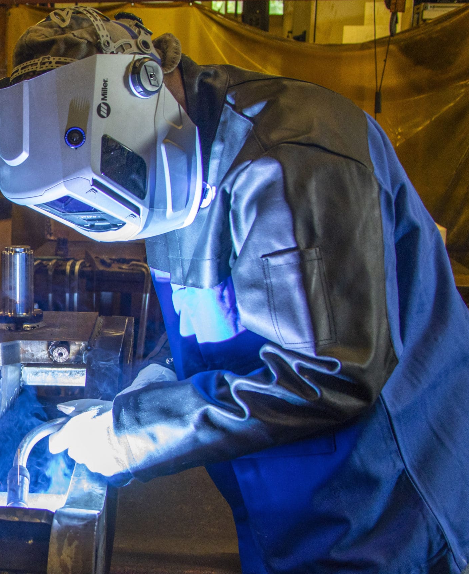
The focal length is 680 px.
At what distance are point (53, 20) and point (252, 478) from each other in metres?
0.78

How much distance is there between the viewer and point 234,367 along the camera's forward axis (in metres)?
1.15

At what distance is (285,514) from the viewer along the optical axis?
42.2 inches

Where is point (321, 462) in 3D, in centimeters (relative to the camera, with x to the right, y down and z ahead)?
(13, 27, 103)

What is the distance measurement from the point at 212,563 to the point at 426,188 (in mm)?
3566

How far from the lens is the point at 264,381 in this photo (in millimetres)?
930

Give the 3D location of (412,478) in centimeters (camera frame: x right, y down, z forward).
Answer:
(26, 28, 100)

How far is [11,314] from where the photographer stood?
1.40 metres

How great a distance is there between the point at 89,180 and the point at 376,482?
0.61m

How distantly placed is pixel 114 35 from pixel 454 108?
3893 mm

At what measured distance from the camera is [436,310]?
1.09 m

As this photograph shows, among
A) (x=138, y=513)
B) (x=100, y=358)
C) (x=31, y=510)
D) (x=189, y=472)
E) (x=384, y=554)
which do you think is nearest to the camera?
(x=31, y=510)

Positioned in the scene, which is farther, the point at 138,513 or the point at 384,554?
the point at 138,513

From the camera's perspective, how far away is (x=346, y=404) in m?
0.90

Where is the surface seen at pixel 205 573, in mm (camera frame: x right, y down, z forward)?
(-66, 660, 1528)

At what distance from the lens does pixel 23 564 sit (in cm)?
82

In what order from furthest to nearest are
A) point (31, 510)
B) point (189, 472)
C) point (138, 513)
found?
point (189, 472)
point (138, 513)
point (31, 510)

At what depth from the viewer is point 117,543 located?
1.70 meters

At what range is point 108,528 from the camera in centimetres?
101

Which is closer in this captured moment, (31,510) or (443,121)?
(31,510)

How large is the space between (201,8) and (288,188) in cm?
399

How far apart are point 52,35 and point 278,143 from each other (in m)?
0.39
